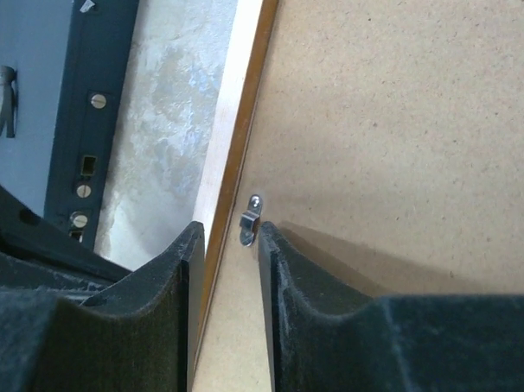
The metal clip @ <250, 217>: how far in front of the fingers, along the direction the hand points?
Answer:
Close to 0.9 cm.
